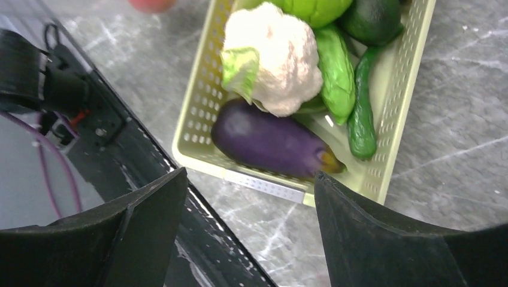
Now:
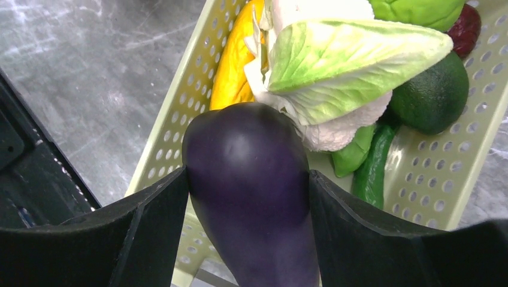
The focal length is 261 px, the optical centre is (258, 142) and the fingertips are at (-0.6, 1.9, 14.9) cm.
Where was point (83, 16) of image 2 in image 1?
[149, 31]
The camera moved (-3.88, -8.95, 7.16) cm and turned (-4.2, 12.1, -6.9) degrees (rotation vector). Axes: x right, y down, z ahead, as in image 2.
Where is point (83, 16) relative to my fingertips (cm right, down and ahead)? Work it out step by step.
In image 1: (149, 31)
Lens distortion: small
With the camera's turn undone = (149, 31) rotated by (4.2, -12.1, 6.9) degrees = (89, -26)
Parallax in y = -26 - 16 = -42 px
Pixels from centre = -26 - 142 = -168 px
Depth = (focal length * move down - pixels from centre * move ahead) / parallax = (261 * (-8.95) - (-168) * 7.16) / (-42) = (-2335.95 - (-1202.88)) / (-42) = -1133.07 / (-42) = 27.0 cm
Right of the camera ≈ -18.4 cm
Down from the camera ≈ -13.3 cm
Offset = (right, down, depth) - fingertips = (-18.4, -13.3, 27.0) - (-0.6, 1.9, 14.9) = (-17.8, -15.2, 12.1) cm
Between the fingers? no
